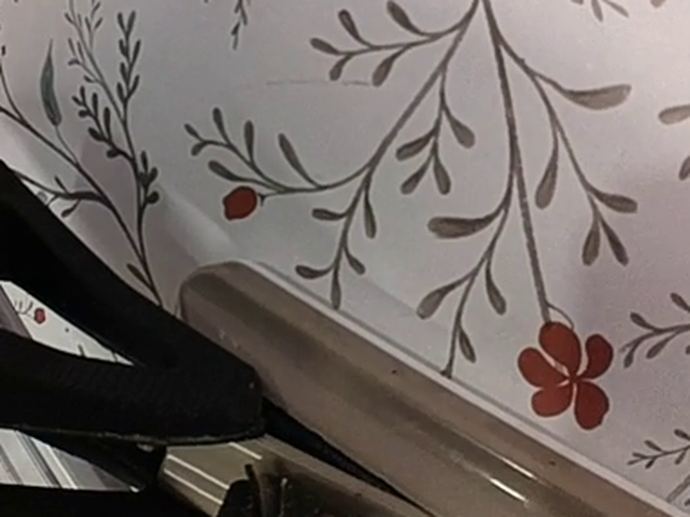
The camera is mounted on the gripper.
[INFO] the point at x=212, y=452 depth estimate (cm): 10.3
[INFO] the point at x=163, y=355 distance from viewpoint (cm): 10.1
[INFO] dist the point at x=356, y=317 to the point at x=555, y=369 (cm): 4.1
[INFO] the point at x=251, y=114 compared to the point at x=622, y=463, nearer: point at x=622, y=463
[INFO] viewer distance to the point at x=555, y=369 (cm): 10.2
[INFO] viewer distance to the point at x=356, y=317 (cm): 12.3
